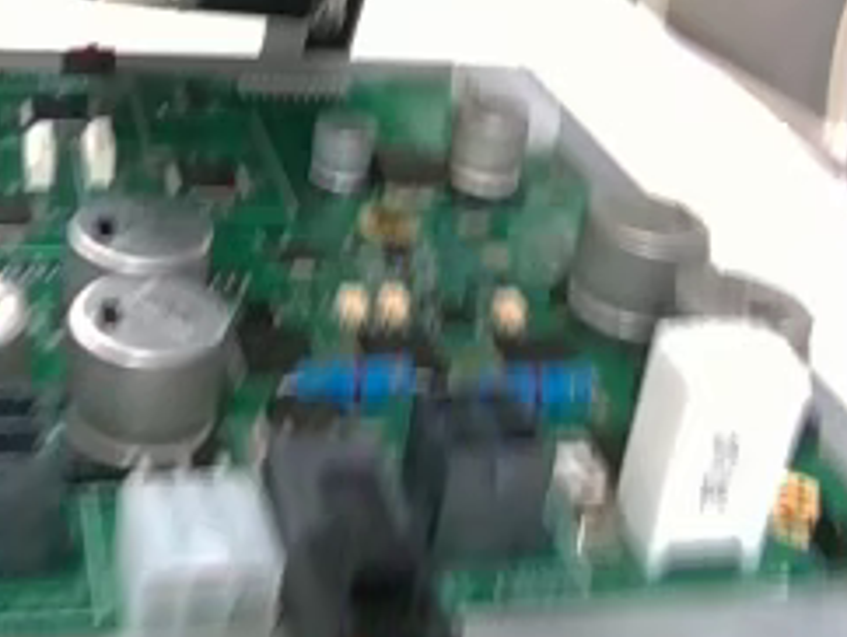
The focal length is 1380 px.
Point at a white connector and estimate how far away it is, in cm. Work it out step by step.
Position in the image: (176, 554)
Opposite edges: (117, 551), (281, 551)
Size in pixels = 281 - 117 = 164 px
Actual size ≈ 1.6 cm
Distance from the camera = focal length · actual size / size in pixels = 1380 · 1.6 / 164 = 13.5 cm
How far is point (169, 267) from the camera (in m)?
0.16
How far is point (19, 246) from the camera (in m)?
0.20
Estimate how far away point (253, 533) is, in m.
0.13
